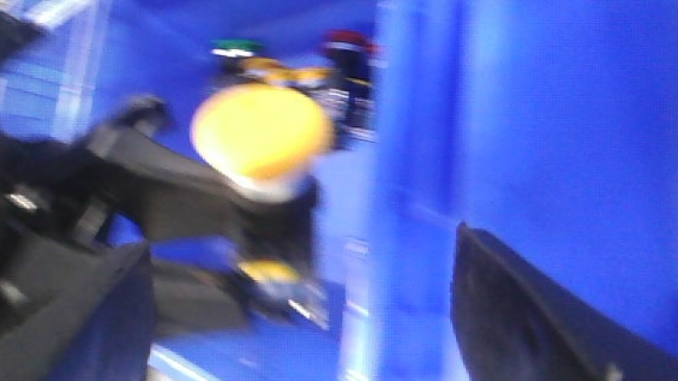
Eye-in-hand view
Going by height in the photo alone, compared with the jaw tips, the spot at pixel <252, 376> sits lower.
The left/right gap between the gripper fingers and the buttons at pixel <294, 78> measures 0.002 meters left.
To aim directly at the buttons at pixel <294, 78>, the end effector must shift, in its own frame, down.
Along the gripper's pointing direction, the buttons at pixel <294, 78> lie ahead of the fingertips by 0.428 meters.
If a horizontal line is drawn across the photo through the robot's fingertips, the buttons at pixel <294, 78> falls above it.
